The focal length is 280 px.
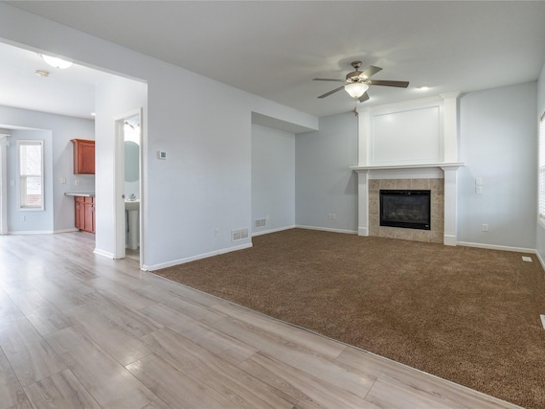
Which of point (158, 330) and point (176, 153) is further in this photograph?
point (176, 153)

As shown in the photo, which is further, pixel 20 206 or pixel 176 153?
pixel 20 206

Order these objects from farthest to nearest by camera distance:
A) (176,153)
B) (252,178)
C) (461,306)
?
1. (252,178)
2. (176,153)
3. (461,306)

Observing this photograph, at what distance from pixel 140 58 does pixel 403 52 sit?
3354 millimetres

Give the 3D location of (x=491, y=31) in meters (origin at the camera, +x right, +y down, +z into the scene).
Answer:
(2.41, -1.90, 3.04)

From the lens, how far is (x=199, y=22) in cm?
292

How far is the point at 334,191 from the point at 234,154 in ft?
9.85

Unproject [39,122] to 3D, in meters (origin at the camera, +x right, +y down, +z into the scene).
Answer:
(-5.45, -1.93, 6.68)

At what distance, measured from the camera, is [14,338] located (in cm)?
210

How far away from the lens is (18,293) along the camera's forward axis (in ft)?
9.74

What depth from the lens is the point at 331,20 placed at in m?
2.86

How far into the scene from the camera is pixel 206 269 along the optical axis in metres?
3.80

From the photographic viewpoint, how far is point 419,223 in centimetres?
570

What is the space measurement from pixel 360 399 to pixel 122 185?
429 cm

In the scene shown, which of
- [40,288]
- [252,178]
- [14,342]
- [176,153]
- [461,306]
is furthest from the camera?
[252,178]

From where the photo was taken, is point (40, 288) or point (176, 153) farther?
point (176, 153)

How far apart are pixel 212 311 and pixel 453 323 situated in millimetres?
2029

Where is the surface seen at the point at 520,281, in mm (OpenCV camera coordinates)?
(2901, 895, 3238)

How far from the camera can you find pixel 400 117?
5.85 metres

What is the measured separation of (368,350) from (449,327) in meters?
0.80

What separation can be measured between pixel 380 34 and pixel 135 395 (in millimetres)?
3863

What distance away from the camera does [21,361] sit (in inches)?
71.5

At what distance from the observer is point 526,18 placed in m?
2.82
